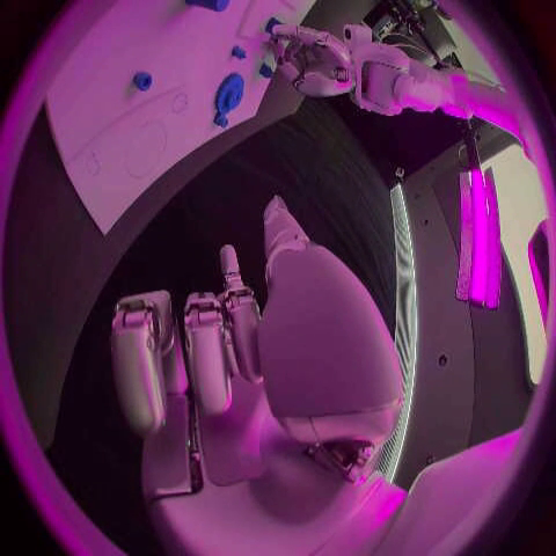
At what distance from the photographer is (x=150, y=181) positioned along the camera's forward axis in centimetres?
17.0

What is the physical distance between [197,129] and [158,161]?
3.14 inches

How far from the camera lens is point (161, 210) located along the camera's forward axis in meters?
0.26

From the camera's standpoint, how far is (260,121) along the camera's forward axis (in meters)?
0.39

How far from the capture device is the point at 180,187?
0.887ft

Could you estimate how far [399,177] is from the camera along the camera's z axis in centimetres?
204.6

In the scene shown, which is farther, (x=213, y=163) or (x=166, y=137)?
(x=213, y=163)

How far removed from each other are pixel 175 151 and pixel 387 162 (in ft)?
10.48

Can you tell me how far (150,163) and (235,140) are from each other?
0.28 m

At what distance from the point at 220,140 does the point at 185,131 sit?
140 millimetres

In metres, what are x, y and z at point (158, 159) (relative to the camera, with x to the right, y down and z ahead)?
(-0.162, -0.133, 0.159)

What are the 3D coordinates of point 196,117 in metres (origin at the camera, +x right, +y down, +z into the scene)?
(-0.117, -0.193, 0.171)

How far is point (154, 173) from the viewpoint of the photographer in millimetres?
170

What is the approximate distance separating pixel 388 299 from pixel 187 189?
1.60m

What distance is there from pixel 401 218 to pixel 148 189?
2651 millimetres

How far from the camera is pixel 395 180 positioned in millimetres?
2111

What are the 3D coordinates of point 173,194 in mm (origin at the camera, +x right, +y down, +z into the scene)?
(-204, -136, 261)

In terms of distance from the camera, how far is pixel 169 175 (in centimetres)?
21.7

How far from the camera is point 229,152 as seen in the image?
37.9cm
